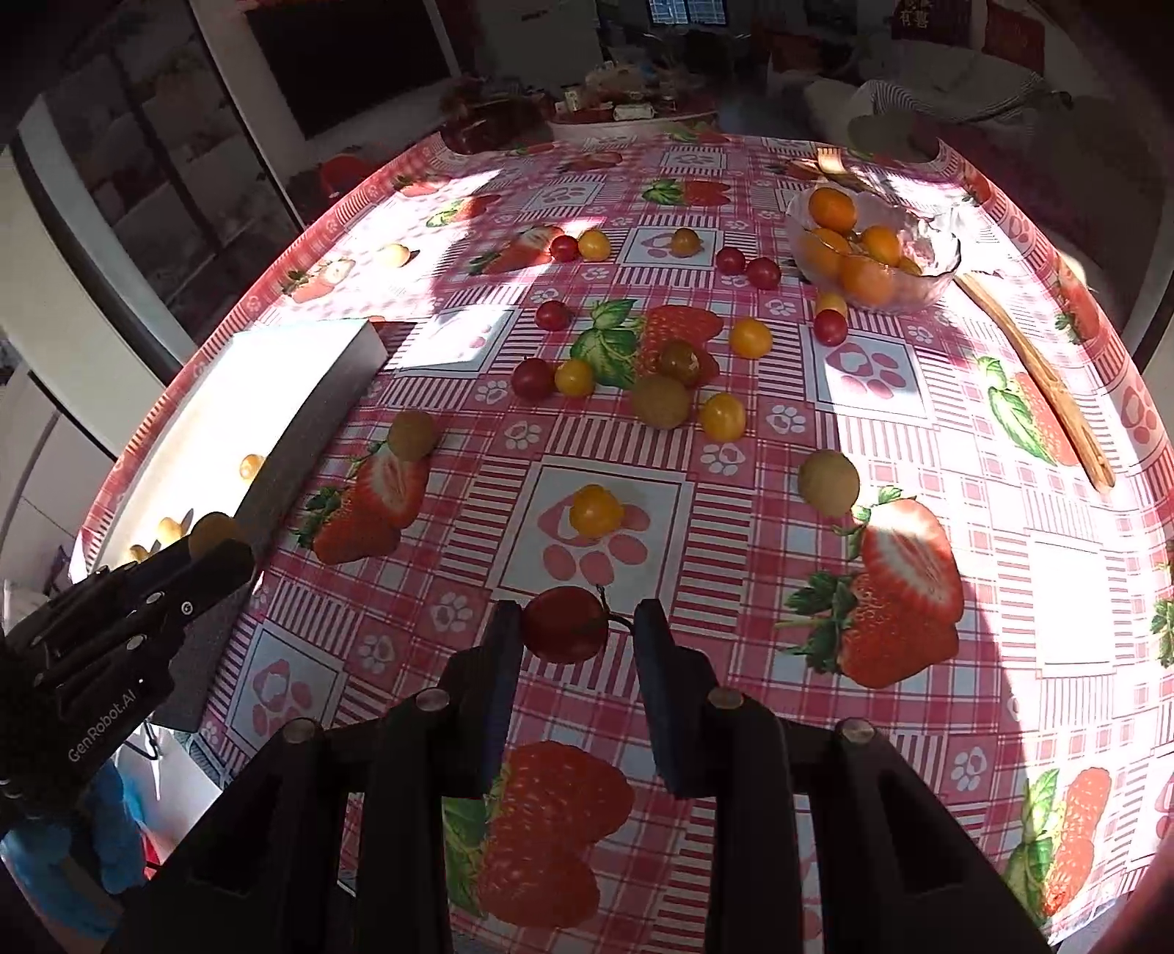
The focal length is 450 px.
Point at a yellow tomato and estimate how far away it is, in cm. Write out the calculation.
Pixel: (723, 415)
Endpoints: (722, 392), (722, 442)
Span in pixels = 442 - 392 = 50 px
Actual span: about 2.2 cm
Depth = focal length * actual span / span in pixels = 450 * 2.2 / 50 = 19.8 cm
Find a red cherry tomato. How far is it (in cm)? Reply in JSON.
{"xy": [829, 326], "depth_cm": 20.2}
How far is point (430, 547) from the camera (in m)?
0.20
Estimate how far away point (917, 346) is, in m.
0.20
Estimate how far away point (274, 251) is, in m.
1.49
